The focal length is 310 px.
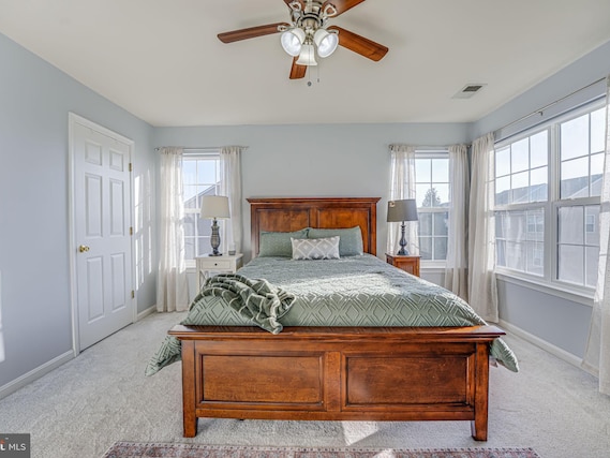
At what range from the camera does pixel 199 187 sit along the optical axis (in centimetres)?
437

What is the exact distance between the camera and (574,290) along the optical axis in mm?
2722

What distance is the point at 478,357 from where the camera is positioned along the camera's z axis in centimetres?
164

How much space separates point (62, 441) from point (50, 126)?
235cm

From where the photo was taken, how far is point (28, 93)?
2.38 m

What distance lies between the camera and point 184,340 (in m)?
1.65

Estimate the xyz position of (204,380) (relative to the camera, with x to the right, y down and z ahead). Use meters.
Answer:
(-0.55, 0.82, 1.68)

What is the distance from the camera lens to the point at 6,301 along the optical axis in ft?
7.14

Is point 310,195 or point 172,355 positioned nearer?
point 172,355

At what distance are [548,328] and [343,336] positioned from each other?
8.16ft

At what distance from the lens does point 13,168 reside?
2236mm

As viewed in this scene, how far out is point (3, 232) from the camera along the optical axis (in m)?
2.16

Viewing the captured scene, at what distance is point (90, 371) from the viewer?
99.0 inches

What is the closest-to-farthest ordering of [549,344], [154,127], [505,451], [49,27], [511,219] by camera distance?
[505,451] → [49,27] → [549,344] → [511,219] → [154,127]

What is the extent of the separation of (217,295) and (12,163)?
1.90 m

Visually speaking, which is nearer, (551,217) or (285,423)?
(285,423)

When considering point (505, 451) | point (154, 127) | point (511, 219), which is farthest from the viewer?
point (154, 127)

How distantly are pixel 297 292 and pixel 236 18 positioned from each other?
5.98ft

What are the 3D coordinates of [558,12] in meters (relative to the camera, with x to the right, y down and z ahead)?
(1.62, -1.39, 2.04)

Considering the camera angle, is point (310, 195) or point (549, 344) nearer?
point (549, 344)

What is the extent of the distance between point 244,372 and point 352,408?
1.96 ft

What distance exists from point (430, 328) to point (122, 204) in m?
3.44

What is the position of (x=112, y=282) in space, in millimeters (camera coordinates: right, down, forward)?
(-2096, 581, 3354)
